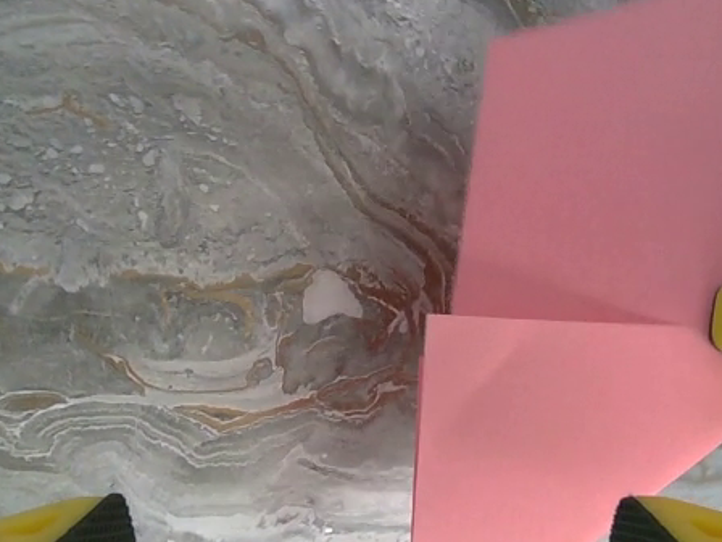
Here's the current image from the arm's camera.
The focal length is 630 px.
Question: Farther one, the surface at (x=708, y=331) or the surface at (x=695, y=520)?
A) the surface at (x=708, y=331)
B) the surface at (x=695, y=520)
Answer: A)

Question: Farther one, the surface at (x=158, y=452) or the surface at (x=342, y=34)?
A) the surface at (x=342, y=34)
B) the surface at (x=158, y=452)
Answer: A)

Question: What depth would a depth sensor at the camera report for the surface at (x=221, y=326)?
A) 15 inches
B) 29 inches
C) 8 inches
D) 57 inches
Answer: C)

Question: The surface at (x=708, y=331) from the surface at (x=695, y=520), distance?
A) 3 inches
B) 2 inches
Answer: A)

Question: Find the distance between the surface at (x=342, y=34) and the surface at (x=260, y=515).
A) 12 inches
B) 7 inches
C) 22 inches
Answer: B)

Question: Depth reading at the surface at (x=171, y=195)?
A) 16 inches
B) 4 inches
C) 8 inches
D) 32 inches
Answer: C)

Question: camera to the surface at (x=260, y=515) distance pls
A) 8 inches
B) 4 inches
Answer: A)

